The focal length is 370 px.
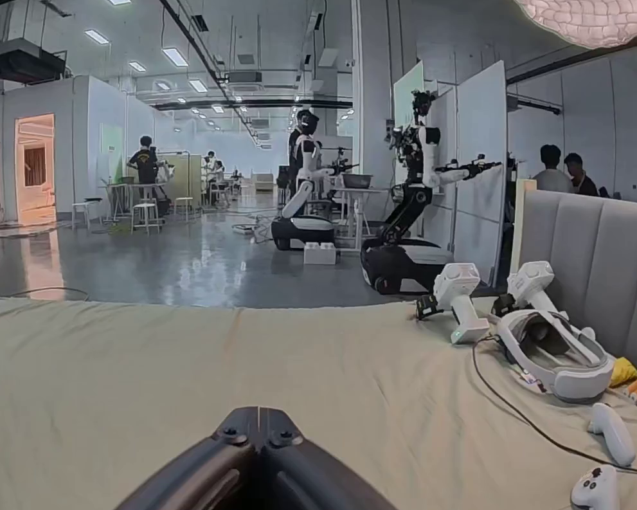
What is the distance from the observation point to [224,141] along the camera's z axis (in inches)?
260.72

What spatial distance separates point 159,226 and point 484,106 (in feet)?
15.141

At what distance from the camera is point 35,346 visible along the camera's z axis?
0.633 m

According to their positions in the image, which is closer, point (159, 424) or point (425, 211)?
point (159, 424)

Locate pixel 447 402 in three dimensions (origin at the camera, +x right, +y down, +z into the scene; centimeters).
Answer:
(23.1, 25.2, 58.4)

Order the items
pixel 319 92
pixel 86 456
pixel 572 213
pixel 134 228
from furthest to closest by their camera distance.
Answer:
1. pixel 319 92
2. pixel 134 228
3. pixel 572 213
4. pixel 86 456

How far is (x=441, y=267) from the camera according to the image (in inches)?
104.36

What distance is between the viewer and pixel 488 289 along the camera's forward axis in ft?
8.758

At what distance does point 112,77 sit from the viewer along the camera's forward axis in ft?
20.335

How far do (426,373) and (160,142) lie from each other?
707.3 centimetres

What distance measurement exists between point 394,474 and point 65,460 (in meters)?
0.438

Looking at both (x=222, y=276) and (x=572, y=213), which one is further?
(x=222, y=276)

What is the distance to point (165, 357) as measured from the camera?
0.684 meters

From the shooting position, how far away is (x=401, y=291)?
8.740ft

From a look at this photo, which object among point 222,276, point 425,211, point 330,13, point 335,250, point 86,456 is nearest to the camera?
point 86,456

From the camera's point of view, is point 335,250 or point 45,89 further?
point 45,89

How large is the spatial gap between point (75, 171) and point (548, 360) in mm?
7370

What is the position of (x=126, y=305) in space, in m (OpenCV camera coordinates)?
(-0.550, 0.150, 0.950)

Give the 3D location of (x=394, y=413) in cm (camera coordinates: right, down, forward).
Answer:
(12.9, 25.5, 55.6)

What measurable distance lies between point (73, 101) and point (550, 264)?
7579 mm

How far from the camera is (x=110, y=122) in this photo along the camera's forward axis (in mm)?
6154

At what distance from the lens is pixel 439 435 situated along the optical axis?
49.7 centimetres

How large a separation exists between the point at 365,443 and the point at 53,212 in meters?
7.719
